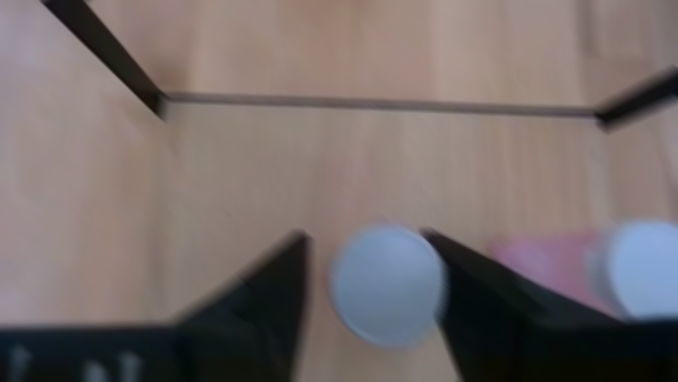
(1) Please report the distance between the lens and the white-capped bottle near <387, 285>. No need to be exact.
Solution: Approximately 0.08m.
